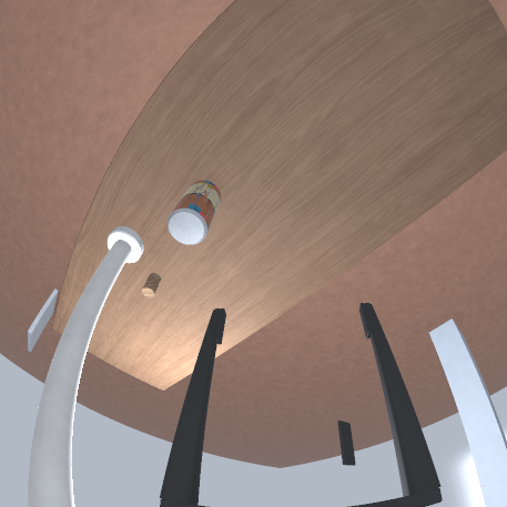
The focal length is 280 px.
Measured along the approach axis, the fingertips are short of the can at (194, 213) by 25.6 cm.
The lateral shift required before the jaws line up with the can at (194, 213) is 13.8 cm to the left.
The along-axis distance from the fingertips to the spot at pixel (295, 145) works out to 37.7 cm.
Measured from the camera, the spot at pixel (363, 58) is 35.0 cm away.
